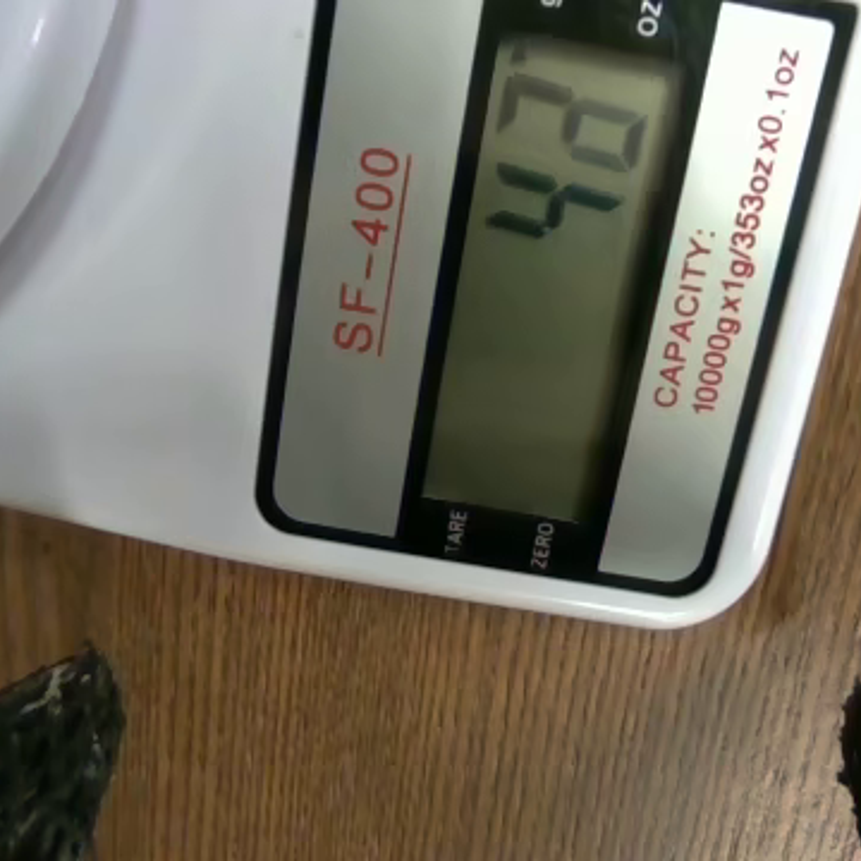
The side of the gripper that the scale near <347, 300> is on is the left.
Aiming the tool tip at the display near <582, 99> without moving forward requires 1 cm to the right and 7 cm up.
In this camera frame, the fingers aim at the scale near <347, 300> once they move up.
